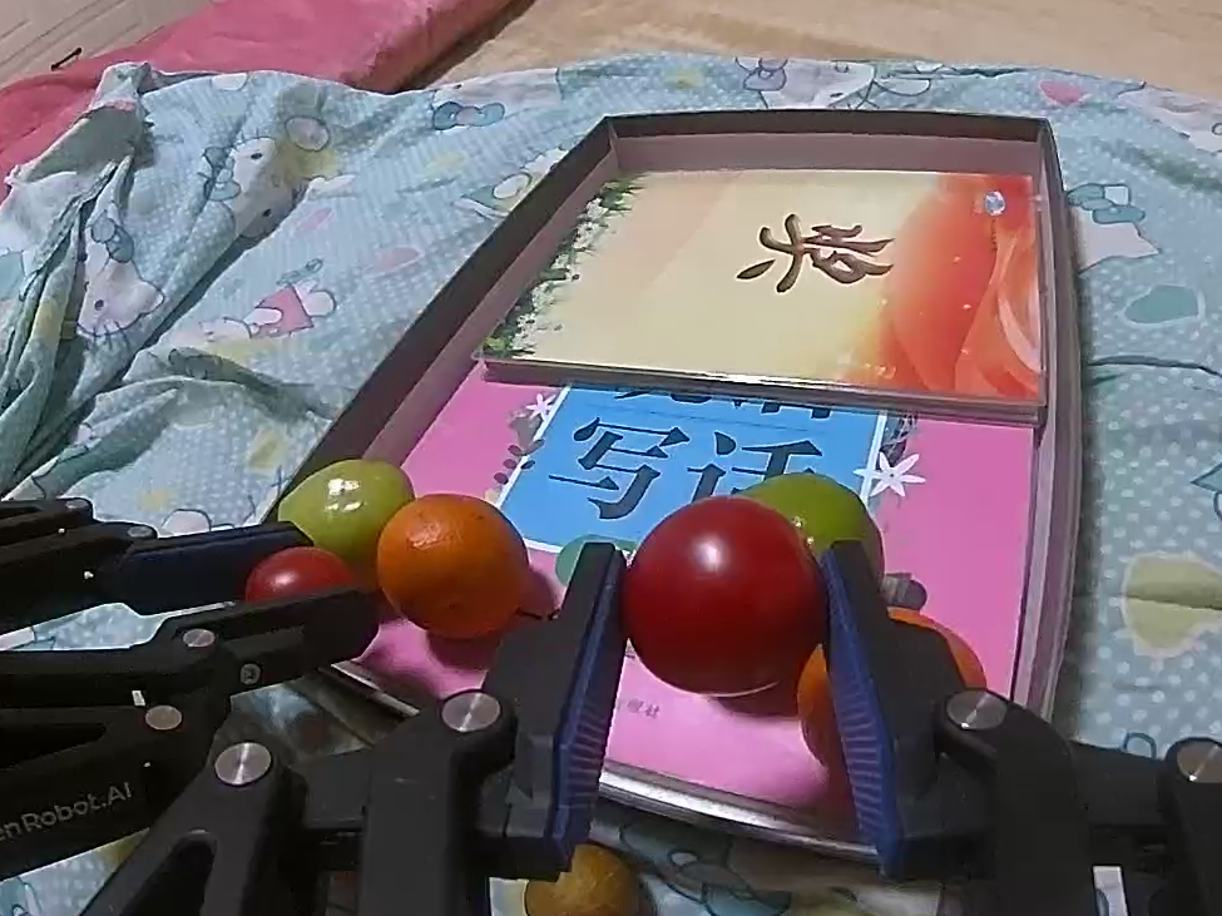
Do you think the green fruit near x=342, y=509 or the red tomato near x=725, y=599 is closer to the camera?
red tomato
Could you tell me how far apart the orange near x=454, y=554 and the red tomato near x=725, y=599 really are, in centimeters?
10.7
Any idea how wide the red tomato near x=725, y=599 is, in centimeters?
2.9
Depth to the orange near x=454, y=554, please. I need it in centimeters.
18.4
